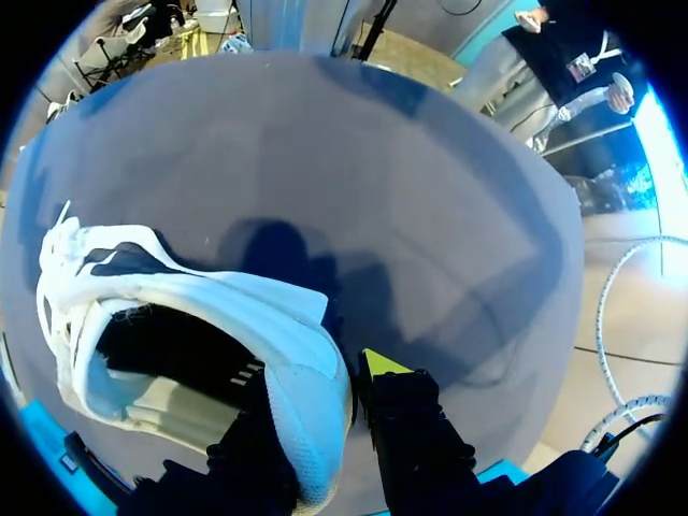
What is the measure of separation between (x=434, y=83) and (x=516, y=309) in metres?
1.717

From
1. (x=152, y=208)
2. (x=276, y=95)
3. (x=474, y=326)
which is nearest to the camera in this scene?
(x=152, y=208)

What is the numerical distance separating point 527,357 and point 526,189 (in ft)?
0.873

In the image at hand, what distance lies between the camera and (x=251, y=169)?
0.562 ft

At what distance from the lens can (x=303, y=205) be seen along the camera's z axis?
0.181m

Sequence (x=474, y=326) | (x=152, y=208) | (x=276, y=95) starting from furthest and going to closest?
(x=474, y=326)
(x=276, y=95)
(x=152, y=208)

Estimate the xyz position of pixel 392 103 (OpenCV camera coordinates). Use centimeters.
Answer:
(5.7, -18.0, 20.6)

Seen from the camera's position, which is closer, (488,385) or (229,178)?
(229,178)

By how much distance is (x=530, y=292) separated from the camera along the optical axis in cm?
24.8

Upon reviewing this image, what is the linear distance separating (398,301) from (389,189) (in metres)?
0.102

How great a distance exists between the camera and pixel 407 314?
199mm

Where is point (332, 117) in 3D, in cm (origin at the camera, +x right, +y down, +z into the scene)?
(-0.9, -14.2, 18.9)

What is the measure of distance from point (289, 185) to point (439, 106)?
8.70 inches

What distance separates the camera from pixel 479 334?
22.0 cm

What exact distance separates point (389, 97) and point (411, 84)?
0.173 feet

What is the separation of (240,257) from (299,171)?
0.087 metres

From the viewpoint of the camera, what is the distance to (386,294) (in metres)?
0.194

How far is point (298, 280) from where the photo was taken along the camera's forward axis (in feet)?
0.584

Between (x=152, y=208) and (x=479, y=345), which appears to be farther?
(x=479, y=345)

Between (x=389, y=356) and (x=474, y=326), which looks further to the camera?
(x=474, y=326)

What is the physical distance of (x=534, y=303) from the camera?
0.252m

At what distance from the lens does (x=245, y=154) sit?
0.170m

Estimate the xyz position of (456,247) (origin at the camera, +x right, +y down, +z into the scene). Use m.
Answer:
(0.118, -0.016, 0.214)
